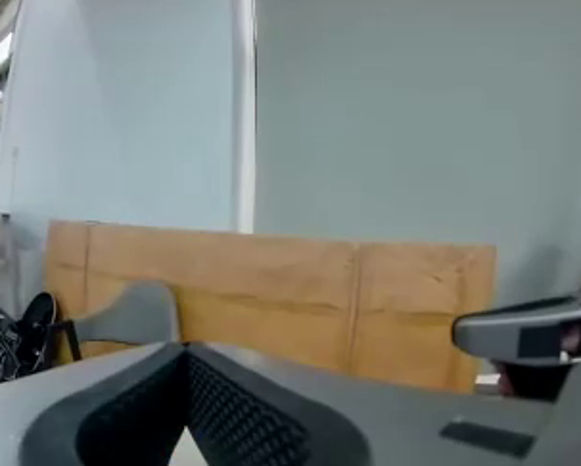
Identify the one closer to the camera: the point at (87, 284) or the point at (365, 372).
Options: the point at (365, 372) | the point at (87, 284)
the point at (365, 372)
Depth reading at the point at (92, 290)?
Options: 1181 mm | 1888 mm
1181 mm
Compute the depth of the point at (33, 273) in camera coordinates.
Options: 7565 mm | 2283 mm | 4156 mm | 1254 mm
1254 mm
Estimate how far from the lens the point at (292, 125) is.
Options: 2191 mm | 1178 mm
1178 mm
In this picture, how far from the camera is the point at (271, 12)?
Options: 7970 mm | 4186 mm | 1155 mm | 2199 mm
1155 mm
